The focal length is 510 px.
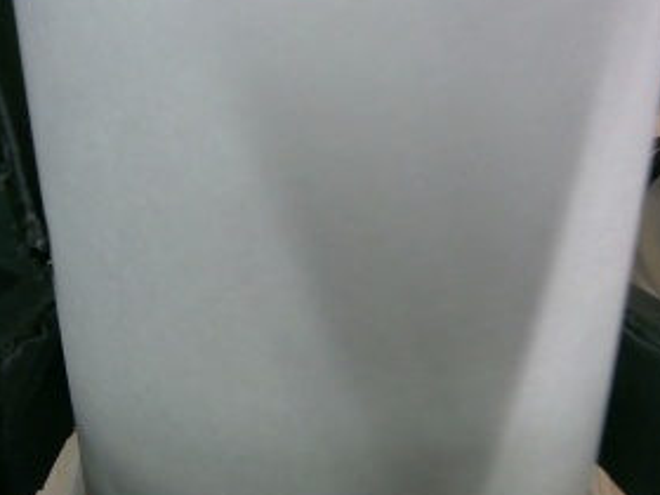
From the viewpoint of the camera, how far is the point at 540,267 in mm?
57

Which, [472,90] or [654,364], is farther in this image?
[654,364]

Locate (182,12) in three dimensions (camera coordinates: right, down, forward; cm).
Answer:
(-1.3, -2.0, 4.3)

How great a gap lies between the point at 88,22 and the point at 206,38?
0.037ft

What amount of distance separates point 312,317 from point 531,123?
0.03 meters

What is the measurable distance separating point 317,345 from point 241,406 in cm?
1.1

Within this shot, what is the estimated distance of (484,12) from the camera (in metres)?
0.05

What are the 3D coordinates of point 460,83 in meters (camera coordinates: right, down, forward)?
(0.012, -0.015, 0.048)

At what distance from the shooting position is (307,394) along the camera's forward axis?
56mm

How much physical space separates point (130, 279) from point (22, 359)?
0.078 ft

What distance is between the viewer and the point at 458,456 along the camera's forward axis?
0.06 meters

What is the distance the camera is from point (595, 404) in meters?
0.07

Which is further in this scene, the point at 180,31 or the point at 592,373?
the point at 592,373

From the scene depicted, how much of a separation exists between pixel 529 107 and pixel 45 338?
6.6 centimetres

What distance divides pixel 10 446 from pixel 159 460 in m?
0.02

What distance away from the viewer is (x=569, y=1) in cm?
4.7

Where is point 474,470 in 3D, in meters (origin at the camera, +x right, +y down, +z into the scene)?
(0.017, 0.027, 0.064)

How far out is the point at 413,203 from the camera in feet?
0.17

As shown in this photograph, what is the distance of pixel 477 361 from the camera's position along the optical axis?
2.31 inches

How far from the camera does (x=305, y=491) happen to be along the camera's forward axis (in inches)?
2.38
